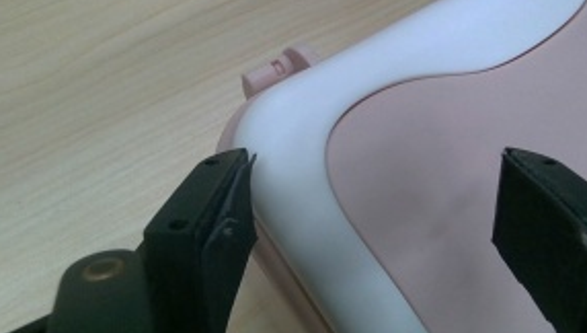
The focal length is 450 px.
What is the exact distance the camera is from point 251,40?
28.4cm

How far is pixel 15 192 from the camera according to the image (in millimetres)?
237

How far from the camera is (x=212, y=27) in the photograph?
0.919 feet

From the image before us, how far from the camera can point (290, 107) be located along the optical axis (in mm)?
121

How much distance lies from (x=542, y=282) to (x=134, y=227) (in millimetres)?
212

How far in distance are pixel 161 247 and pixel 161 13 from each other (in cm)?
23.7

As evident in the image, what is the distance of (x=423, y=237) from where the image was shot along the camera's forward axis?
0.119 m

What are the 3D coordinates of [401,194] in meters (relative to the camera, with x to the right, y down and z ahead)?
(0.031, 0.008, 0.124)

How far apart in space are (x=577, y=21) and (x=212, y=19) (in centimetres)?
20.5

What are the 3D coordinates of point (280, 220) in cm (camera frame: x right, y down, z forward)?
(-0.3, 1.3, 11.1)

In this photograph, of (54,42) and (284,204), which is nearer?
(284,204)

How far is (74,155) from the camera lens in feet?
0.810

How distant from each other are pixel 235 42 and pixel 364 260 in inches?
7.94

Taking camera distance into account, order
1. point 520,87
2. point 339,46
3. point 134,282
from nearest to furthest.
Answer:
point 134,282, point 520,87, point 339,46

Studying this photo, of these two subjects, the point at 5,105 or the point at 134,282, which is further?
the point at 5,105

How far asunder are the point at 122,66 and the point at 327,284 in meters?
0.202

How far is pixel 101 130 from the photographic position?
0.253m

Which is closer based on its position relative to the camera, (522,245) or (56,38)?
(522,245)

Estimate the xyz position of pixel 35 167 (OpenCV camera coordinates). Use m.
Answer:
(-0.133, 0.000, 0.242)

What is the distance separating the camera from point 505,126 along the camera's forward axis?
0.131 metres

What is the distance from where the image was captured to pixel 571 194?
0.074 m

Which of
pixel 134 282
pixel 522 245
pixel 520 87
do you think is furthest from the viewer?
pixel 520 87

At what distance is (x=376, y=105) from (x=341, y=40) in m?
0.185
